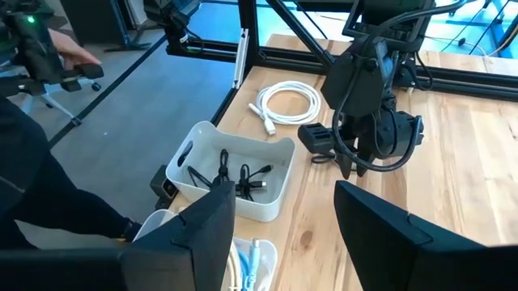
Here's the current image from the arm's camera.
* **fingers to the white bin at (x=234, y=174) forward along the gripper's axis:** 36.5 cm
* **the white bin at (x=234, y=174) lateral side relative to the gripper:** left
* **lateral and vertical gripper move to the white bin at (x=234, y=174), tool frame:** 6.9 cm left, then 17.6 cm down
